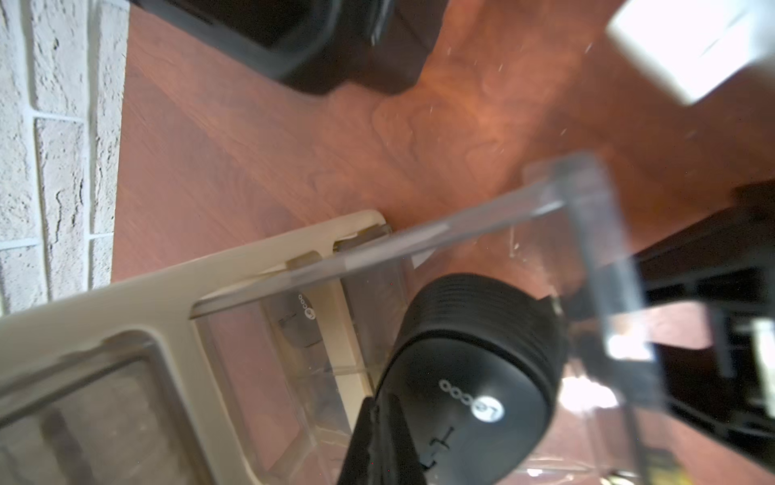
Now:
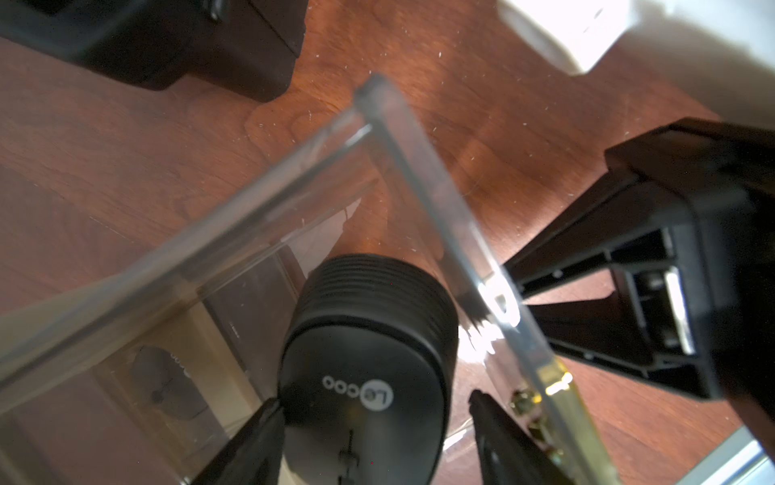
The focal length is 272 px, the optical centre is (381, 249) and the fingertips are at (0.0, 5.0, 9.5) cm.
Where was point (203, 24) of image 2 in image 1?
[364, 49]
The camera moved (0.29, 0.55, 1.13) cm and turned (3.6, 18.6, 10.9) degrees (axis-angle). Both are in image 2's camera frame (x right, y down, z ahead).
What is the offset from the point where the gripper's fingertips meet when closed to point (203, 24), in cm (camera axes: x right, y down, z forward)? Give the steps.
Match in image 1: (364, 49)
Lens distortion: small
Without the rotation = (364, 49) rotated by (-3.6, -18.6, -10.9) degrees = (234, 72)
Shift in y = 72 - 24 = 48 px
Pixels from centre = 72 - 249 = -177 px
Depth = (focal length * move down - pixels from centre * move ahead) / shift = (272 * 0.55 - (-177) * 1.13) / 48 = (149.6 - (-200.01)) / 48 = 349.61 / 48 = 7.3 cm
Right of the camera: about -4.8 cm
Down from the camera: about -5.7 cm
From the fingertips = (right, down, depth) - fingertips = (-4.8, -5.7, 7.3) - (0.0, 5.0, 9.5) = (-4.8, -10.7, -2.2) cm
Between the fingers? no
